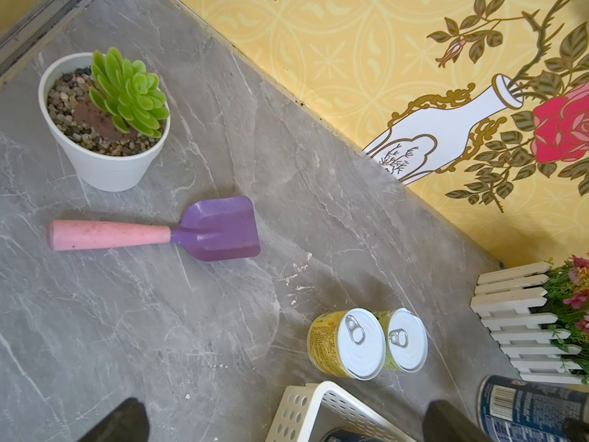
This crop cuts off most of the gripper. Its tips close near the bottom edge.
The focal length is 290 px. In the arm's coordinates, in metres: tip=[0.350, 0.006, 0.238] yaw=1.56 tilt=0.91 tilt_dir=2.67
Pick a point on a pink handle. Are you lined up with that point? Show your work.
Pink handle: pixel (113, 236)
Going straight down, the gripper lands at: (163, 374)
Offset right in the image ≈ -0.062 m
Offset up in the image ≈ 0.116 m
Image right, in the arm's axes = (cos(yaw), sin(yaw)) = (cos(1.56), sin(1.56)) = (0.011, 1.000)
Image up, in the arm's axes = (-sin(yaw), cos(yaw)) = (-1.000, 0.011)
Move = offset right × image right + offset up × image up = -0.062 × (0.011, 1.000) + 0.116 × (-1.000, 0.011) = (-0.117, -0.061) m
Target = tip + move = (0.350, 0.006) + (-0.117, -0.061) = (0.233, -0.055) m
Length of the move = √((-0.117)² + (-0.061)²) = 0.132 m
Lined up (within 0.02 m)? 0.132 ≥ 0.02, so no
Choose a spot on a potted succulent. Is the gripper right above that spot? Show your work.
Potted succulent: pixel (106, 123)
Going straight down, the gripper lands at: (163, 374)
Offset right in the image ≈ -0.079 m
Offset up in the image ≈ 0.186 m
Image right, in the arm's axes = (cos(yaw), sin(yaw)) = (cos(1.56), sin(1.56)) = (0.011, 1.000)
Image up, in the arm's axes = (-sin(yaw), cos(yaw)) = (-1.000, 0.011)
Move = offset right × image right + offset up × image up = -0.079 × (0.011, 1.000) + 0.186 × (-1.000, 0.011) = (-0.187, -0.077) m
Target = tip + move = (0.350, 0.006) + (-0.187, -0.077) = (0.163, -0.071) m
Length of the move = √((-0.187)² + (-0.077)²) = 0.202 m
Lined up (within 0.02 m)? 0.202 ≥ 0.02, so no
